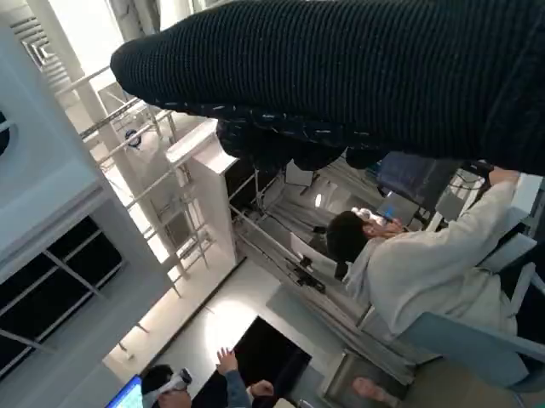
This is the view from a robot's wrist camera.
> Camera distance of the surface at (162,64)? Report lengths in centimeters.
Close to 8.3 centimeters.
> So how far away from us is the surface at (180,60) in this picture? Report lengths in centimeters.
It's 8.0 centimeters away.
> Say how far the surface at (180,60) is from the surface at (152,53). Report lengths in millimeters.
10 millimeters or so.
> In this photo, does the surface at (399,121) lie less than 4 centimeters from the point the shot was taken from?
No.
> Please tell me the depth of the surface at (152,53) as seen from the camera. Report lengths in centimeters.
Close to 8.4 centimeters.
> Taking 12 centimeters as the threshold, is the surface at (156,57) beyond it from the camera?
No.
